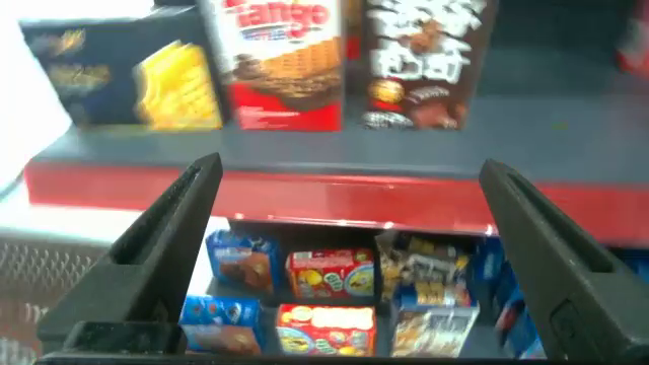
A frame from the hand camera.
Comparing the wafer box at column 279, row 61 and the spot at column 531, row 259, the smaller distance from the camera belongs to the spot at column 531, row 259.
Measured in 3D, the distance from the spot at column 195, row 134 to the spot at column 327, row 172 is 14.2 centimeters.
The spot at column 542, row 82 is at a depth of 37.1 centimeters.
The range from the camera to the spot at column 121, row 259 is 8.1 centimeters.
